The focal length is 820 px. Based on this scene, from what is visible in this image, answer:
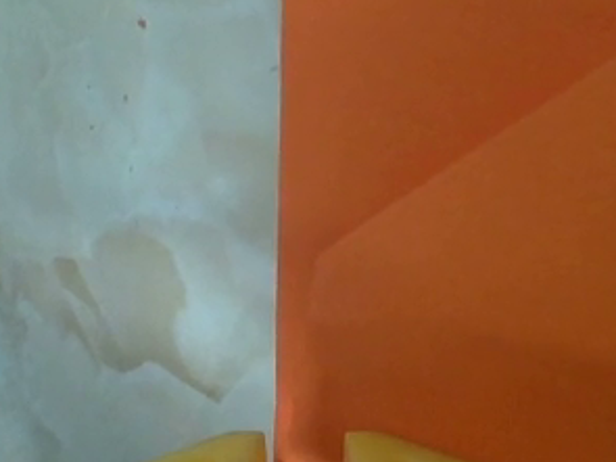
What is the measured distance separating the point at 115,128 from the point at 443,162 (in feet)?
0.220

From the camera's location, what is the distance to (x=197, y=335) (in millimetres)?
126

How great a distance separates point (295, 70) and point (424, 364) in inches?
1.27

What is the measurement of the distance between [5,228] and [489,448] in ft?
0.379

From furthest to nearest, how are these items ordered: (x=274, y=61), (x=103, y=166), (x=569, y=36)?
(x=103, y=166), (x=274, y=61), (x=569, y=36)

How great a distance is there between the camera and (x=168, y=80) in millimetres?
113

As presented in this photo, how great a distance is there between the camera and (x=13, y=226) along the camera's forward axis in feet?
0.523

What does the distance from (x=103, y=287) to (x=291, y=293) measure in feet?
0.190

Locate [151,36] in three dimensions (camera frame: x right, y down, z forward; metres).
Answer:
(-0.022, -0.027, 0.112)

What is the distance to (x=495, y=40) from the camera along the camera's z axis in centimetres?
6.6

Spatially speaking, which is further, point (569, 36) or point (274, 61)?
point (274, 61)

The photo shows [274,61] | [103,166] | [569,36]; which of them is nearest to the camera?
[569,36]

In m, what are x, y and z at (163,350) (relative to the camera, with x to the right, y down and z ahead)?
(-0.023, 0.019, 0.134)

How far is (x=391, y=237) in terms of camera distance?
7.8 centimetres

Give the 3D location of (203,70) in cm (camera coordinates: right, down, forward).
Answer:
(-1.4, -2.1, 10.7)

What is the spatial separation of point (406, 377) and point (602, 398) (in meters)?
0.020

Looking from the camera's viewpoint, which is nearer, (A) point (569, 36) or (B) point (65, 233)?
(A) point (569, 36)

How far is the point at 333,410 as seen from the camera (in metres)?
0.091

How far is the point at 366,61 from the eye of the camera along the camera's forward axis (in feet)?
0.250

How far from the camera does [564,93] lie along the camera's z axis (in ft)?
0.209

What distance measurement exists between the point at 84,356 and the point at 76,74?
0.054m

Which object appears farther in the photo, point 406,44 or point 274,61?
point 274,61

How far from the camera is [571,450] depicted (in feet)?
0.237
